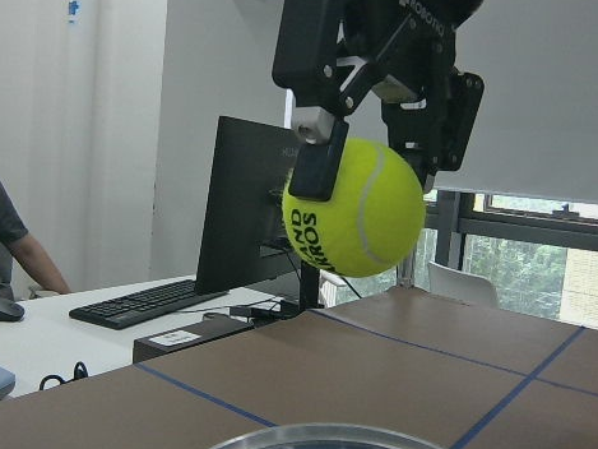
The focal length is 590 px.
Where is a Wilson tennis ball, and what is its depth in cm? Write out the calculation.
Position in the image: (355, 234)
Endpoints: (298, 254), (413, 172)
Size in pixels = √((413 - 298)² + (254 - 172)²) = 141 px
Physical size ≈ 6.5 cm
Distance = focal length × physical size / size in pixels = 590 × 6.5 / 141 = 27.2 cm
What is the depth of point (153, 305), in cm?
136.1
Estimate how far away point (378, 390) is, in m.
0.76
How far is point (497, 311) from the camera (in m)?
1.22
